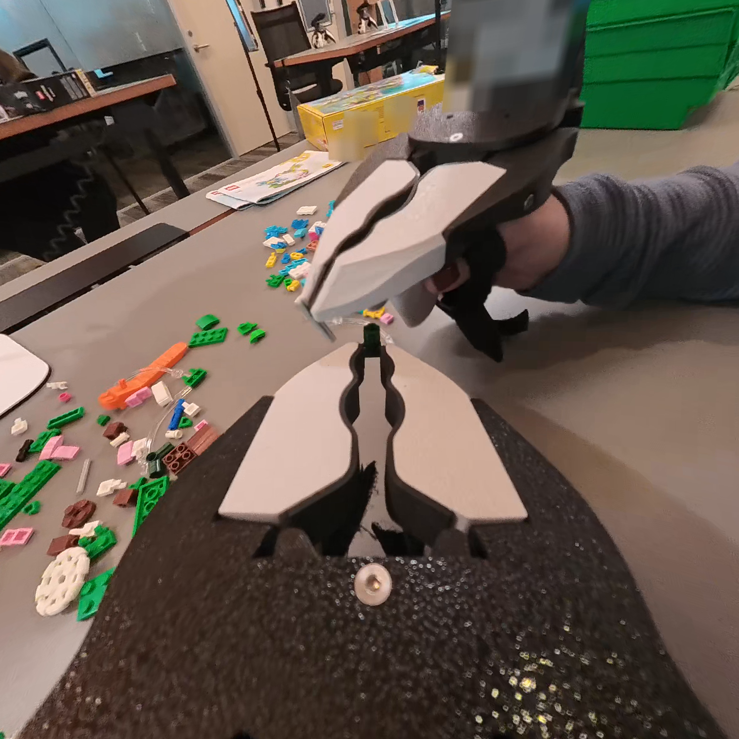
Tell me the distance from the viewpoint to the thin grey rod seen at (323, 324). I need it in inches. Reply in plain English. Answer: 5.2 inches, roughly.
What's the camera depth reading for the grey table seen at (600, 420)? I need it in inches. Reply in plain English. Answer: Roughly 6.6 inches from the viewpoint.
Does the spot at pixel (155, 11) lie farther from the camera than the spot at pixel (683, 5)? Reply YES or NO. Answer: YES
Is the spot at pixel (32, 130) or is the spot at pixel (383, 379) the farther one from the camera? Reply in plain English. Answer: The spot at pixel (32, 130) is deeper.
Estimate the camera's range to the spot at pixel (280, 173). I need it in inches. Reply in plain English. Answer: It's 21.4 inches away.
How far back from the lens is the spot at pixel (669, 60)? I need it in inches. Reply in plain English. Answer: Around 13.9 inches.
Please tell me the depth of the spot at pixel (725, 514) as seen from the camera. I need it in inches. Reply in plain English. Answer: Somewhere near 5.2 inches.
